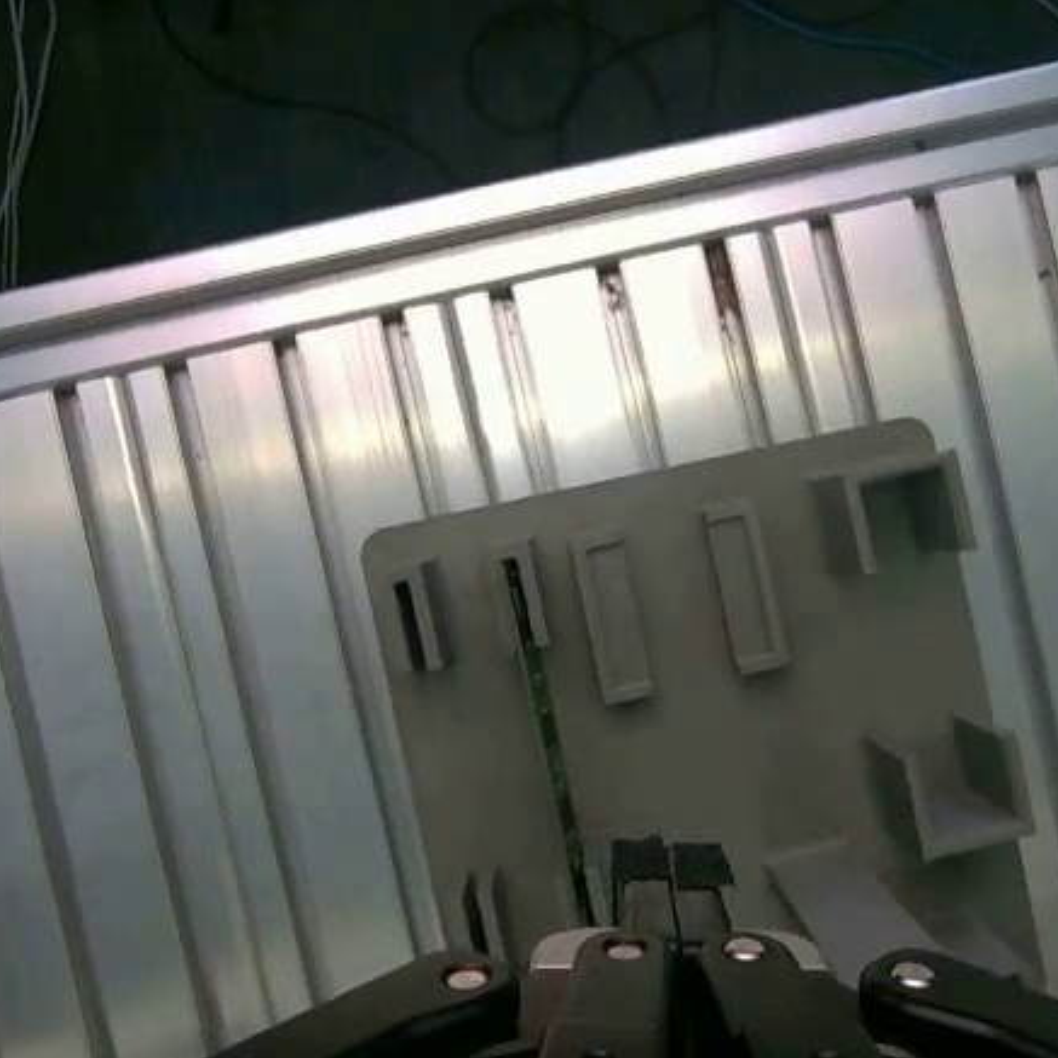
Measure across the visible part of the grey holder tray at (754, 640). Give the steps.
True size: about 20.3 cm
Edge pixels: (420, 812), (984, 693)
Size in pixels = sqrt((984 - 420)^2 + (812 - 693)^2) = 576 px
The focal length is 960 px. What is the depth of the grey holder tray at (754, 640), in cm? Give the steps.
Depth = focal length * true size / size in pixels = 960 * 20.3 / 576 = 33.8 cm
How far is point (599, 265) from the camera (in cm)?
34.7
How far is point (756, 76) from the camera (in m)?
1.164
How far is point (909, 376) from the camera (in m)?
0.349
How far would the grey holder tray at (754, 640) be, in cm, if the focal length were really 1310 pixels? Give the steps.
Depth = focal length * true size / size in pixels = 1310 * 20.3 / 576 = 46.2 cm
